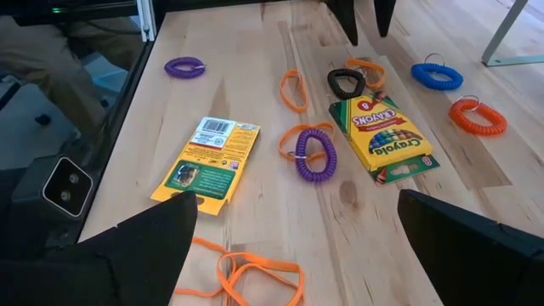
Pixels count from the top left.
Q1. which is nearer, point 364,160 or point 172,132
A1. Point 364,160.

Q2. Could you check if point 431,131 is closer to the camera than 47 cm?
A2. Yes.

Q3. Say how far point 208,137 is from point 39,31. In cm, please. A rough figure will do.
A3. 114 cm.

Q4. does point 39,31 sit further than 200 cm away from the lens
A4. No.

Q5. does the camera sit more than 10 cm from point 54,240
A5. Yes.

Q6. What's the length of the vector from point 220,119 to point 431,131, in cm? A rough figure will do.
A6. 24 cm.

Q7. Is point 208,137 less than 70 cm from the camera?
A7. Yes.

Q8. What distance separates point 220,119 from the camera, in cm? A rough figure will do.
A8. 32 cm.

